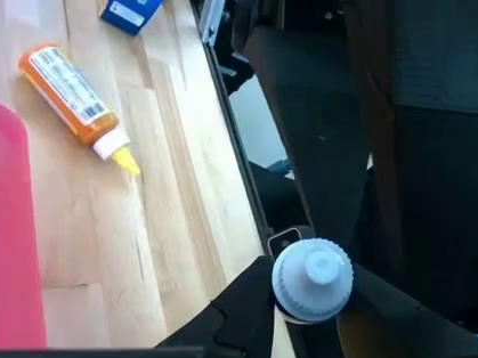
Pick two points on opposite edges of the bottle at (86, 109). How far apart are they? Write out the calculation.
True size ≈ 3.3 cm
Endpoints: (68, 125), (100, 98)
Size in pixels = sqrt((100 - 68)^2 + (125 - 98)^2) = 42 px
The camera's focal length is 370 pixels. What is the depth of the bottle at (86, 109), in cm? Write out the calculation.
Distance = focal length * true size / size in pixels = 370 * 3.3 / 42 = 29.1 cm
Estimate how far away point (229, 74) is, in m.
0.73
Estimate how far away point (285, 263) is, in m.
0.08
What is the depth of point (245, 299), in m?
0.08
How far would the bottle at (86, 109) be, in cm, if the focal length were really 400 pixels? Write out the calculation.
Distance = focal length * true size / size in pixels = 400 * 3.3 / 42 = 31.4 cm
